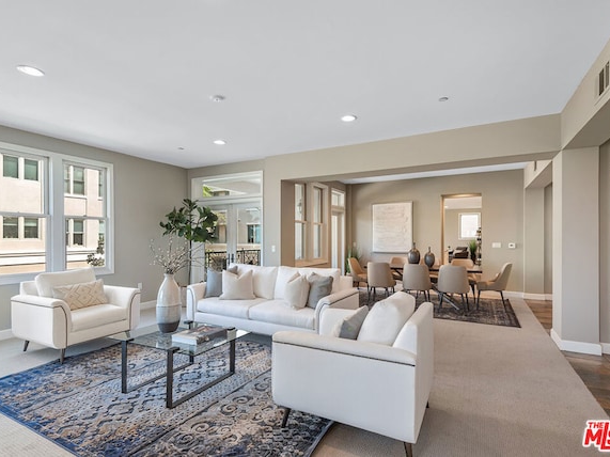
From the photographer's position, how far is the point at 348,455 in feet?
6.76

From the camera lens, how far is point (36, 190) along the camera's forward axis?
4703 millimetres

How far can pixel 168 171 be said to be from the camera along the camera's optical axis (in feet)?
21.7

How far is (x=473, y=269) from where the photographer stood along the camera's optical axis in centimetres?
658

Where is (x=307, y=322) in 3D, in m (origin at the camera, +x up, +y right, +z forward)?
(-1.04, 0.02, 3.77)

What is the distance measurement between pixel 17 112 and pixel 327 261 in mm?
6078

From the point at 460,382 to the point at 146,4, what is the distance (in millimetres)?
3779

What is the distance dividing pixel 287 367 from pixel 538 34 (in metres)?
2.88

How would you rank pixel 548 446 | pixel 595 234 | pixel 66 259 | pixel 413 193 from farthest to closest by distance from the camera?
pixel 413 193
pixel 66 259
pixel 595 234
pixel 548 446

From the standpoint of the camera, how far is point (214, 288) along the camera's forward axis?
4.70 m

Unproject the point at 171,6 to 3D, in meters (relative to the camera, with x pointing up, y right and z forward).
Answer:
(1.37, -0.83, 2.10)

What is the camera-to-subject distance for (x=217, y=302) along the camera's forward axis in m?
4.42

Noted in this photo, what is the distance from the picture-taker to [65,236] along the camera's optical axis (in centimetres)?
497

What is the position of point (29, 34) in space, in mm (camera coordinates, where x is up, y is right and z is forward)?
(1369, -1948, 2353)

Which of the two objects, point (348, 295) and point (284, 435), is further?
point (348, 295)

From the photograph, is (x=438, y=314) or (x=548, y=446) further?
(x=438, y=314)

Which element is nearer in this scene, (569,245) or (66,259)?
(569,245)

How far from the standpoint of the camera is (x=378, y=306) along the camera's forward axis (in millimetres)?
2317

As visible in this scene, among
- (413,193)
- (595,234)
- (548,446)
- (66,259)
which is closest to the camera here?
(548,446)

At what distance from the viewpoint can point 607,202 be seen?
158 inches

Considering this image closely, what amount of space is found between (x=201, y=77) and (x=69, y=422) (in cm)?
290

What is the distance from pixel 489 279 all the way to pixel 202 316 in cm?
631

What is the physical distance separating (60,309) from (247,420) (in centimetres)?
238
